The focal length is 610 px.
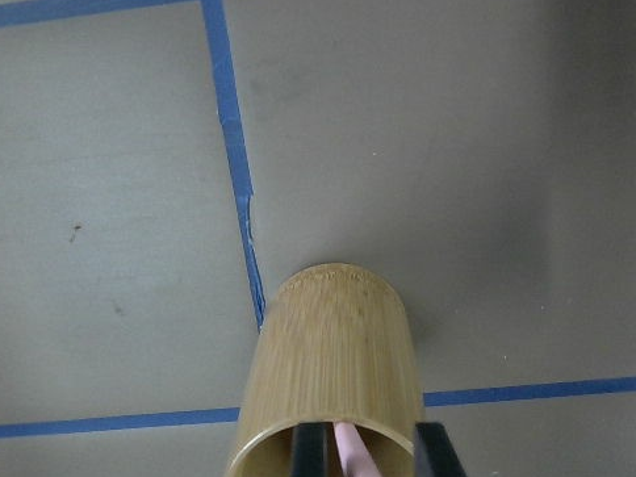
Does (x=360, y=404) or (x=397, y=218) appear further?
(x=397, y=218)

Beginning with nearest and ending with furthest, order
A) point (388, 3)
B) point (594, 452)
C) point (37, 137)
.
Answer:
point (388, 3) → point (37, 137) → point (594, 452)

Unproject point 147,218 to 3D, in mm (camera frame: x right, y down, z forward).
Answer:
(-90, -10, 326)

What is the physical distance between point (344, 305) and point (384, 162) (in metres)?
0.076

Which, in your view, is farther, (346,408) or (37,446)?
(37,446)

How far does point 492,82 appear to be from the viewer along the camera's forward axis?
0.290m

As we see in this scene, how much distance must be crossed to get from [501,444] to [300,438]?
26.3cm

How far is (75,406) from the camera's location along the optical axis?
376mm

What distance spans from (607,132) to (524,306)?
10.1cm

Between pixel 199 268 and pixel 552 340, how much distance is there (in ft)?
0.660

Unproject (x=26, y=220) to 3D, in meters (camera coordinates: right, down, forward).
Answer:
(-0.156, -0.010, 0.330)

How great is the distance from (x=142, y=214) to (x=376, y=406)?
0.170 meters

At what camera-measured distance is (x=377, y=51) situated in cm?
28.8

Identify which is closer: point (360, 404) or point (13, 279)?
point (360, 404)

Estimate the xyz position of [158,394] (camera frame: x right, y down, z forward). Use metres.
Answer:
(-0.096, 0.094, 0.370)

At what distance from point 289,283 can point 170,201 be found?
0.076m

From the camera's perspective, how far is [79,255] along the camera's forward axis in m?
0.336

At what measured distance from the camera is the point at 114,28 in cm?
29.0

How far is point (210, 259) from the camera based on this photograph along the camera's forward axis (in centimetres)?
33.4

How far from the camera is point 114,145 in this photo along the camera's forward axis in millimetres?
312

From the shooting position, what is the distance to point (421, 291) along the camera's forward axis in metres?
0.335

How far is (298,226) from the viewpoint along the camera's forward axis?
1.062 feet

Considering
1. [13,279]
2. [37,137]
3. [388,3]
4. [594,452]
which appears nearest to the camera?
[388,3]
